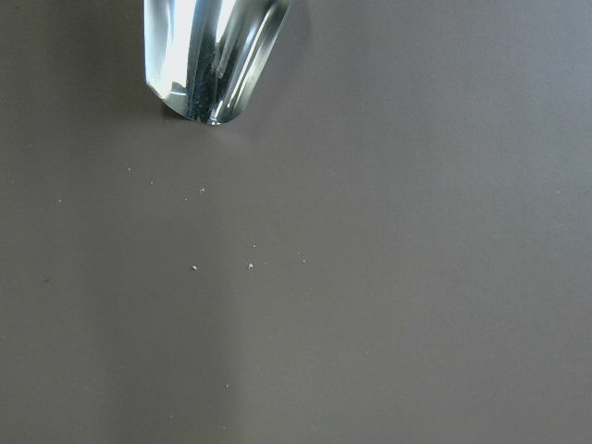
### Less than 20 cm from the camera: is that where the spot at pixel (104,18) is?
no

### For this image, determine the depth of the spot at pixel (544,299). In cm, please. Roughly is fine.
30 cm

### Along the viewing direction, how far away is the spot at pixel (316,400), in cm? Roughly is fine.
31 cm

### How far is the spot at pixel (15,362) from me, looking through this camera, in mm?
307 mm

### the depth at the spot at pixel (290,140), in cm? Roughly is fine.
30 cm

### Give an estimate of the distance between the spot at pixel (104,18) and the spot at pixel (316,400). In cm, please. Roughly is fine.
31 cm

